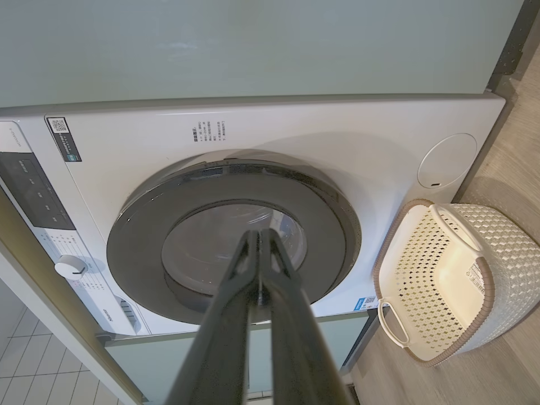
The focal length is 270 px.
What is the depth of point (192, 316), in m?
0.604
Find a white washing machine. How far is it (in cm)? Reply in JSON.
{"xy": [140, 181], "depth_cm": 39.9}
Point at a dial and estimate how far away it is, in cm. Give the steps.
Pixel: (70, 266)
Endpoints: (58, 259), (82, 274)
Apparent size = √((82 − 58)² + (274 − 259)²) = 28 px
Real size ≈ 4.8 cm
Distance = focal length × real size ÷ apparent size = 270 × 4.8 ÷ 28 = 46.3 cm
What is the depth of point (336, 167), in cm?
43.9
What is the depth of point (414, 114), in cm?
40.0
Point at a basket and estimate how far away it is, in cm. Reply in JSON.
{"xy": [464, 273], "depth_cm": 54.3}
